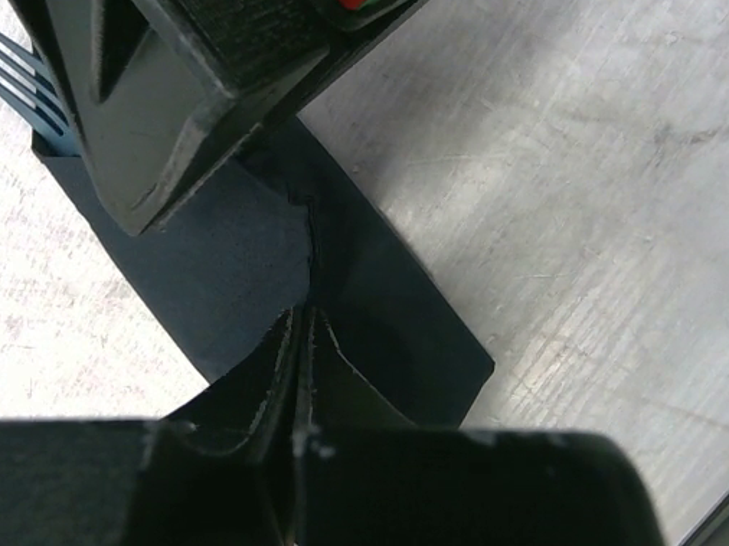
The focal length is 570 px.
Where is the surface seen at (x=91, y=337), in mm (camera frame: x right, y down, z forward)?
(-102, 24, 205)

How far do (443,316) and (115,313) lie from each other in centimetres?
11.8

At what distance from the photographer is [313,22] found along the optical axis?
74 mm

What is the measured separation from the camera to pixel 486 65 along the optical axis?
0.560 feet

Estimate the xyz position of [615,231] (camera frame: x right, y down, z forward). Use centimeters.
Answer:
(7.3, -1.2, 17.0)

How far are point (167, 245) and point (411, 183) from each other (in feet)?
0.259

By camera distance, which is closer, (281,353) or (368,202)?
(281,353)

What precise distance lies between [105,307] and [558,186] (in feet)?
0.526

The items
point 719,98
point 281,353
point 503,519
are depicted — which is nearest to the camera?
point 503,519

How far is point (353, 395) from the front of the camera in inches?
3.54

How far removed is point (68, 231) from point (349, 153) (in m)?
0.109

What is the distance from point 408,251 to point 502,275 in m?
0.029

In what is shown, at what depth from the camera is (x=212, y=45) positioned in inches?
2.61

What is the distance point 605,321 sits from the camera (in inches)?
6.82

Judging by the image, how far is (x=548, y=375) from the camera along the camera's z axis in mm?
178

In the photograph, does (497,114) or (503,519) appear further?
(497,114)

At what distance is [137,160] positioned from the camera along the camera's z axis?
11.2 cm

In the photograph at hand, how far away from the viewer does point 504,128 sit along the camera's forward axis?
17.2cm

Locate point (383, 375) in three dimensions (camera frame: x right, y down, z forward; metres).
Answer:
(0.006, 0.031, 0.172)

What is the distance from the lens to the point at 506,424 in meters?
0.182

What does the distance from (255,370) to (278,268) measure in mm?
74

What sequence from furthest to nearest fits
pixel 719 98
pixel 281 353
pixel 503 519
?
pixel 719 98 → pixel 281 353 → pixel 503 519

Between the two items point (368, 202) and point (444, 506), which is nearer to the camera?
point (444, 506)
